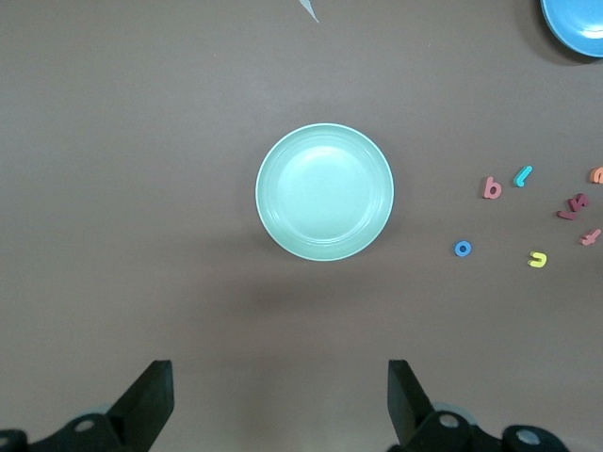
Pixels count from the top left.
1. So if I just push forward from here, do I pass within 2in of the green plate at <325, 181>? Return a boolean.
false
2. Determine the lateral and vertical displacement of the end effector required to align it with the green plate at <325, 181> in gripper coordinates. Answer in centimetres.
right: 4.1, then up: 10.1
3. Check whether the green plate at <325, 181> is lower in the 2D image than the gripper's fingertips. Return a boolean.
false
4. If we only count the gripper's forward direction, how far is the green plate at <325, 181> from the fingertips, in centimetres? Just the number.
38.4
